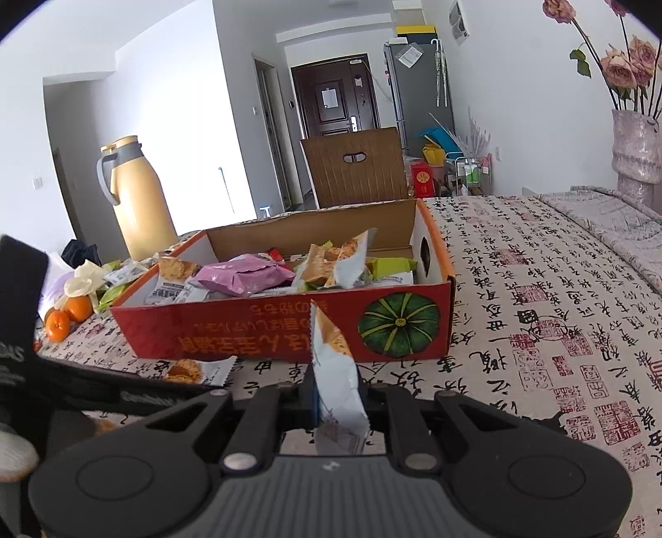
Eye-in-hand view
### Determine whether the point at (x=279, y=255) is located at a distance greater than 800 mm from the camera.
No.

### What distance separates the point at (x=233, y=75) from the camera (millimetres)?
About 2282 mm.

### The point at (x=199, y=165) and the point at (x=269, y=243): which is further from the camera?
The point at (x=199, y=165).

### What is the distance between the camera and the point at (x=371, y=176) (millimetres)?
About 1147 mm.

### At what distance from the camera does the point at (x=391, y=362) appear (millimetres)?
About 237 mm.

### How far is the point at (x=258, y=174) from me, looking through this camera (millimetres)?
About 2913 mm.

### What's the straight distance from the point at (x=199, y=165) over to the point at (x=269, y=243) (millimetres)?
About 2749 mm.

